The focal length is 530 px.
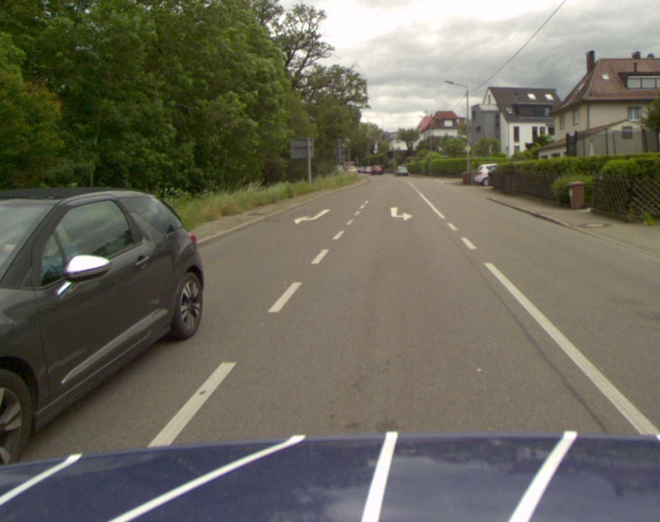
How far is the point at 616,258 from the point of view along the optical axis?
9.27m

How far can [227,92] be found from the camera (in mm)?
27895

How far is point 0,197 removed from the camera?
1478cm

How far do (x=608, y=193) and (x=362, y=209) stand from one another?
9318 millimetres

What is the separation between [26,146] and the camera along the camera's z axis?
14007 millimetres

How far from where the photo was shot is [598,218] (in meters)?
14.5

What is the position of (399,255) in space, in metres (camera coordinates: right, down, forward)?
(1.35, -0.11, 9.93)

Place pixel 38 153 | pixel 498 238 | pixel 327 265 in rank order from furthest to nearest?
1. pixel 38 153
2. pixel 498 238
3. pixel 327 265

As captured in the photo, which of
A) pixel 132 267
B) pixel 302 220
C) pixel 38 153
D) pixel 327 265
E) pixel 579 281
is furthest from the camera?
pixel 302 220

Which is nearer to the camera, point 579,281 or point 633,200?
point 579,281

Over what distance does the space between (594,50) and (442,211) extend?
116ft

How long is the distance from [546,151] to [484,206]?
62.8ft

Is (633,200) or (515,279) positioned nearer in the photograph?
(515,279)

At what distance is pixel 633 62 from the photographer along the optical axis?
4220cm

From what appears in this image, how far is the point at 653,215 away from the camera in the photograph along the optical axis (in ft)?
40.5

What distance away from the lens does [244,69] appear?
2521 centimetres

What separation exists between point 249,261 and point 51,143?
7889 millimetres

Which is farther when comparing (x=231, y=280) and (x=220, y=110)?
(x=220, y=110)

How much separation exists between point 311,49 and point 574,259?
173 feet

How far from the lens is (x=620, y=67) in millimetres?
42015

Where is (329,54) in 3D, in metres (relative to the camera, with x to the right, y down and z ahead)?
(0.03, -22.96, 56.67)

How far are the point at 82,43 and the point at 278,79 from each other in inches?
478

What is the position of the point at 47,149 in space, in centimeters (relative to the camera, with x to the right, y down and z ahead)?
(-734, -301, 1465)
